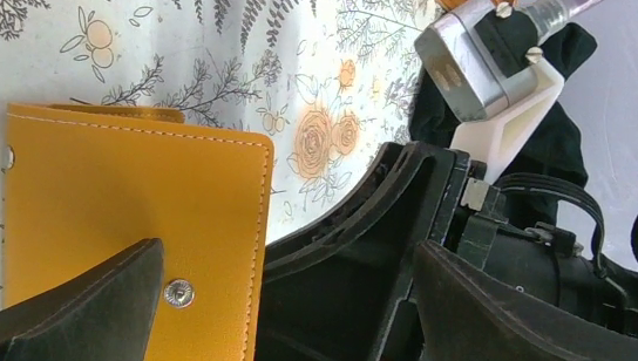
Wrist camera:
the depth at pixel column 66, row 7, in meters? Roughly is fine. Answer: Maybe 0.16m.
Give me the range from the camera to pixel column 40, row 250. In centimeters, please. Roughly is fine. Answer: 14cm from the camera.
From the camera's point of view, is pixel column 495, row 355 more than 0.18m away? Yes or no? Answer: No
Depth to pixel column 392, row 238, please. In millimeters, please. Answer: Roughly 164mm from the viewpoint.
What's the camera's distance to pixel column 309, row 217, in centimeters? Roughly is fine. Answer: Pixel column 309, row 217 sits about 31cm away.
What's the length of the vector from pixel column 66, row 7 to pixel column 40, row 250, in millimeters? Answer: They're about 80mm apart.
